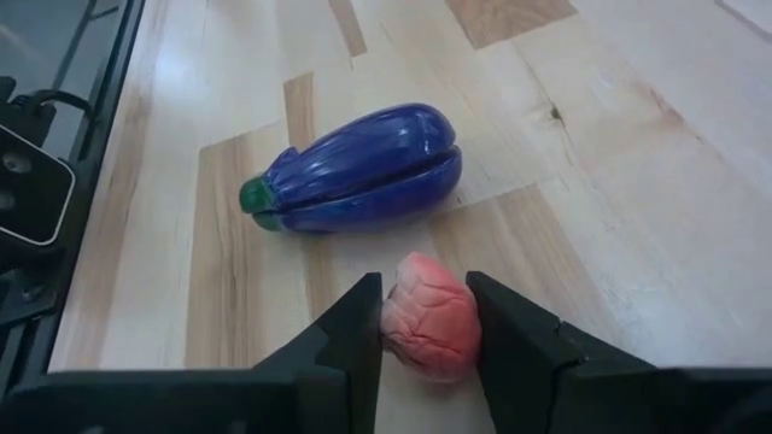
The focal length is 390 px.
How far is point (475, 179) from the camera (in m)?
0.133
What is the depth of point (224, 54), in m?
0.216
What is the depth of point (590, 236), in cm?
11.3
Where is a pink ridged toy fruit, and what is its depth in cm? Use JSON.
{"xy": [430, 321], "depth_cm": 8.8}
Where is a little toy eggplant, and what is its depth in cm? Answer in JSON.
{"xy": [376, 172], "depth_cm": 11.2}
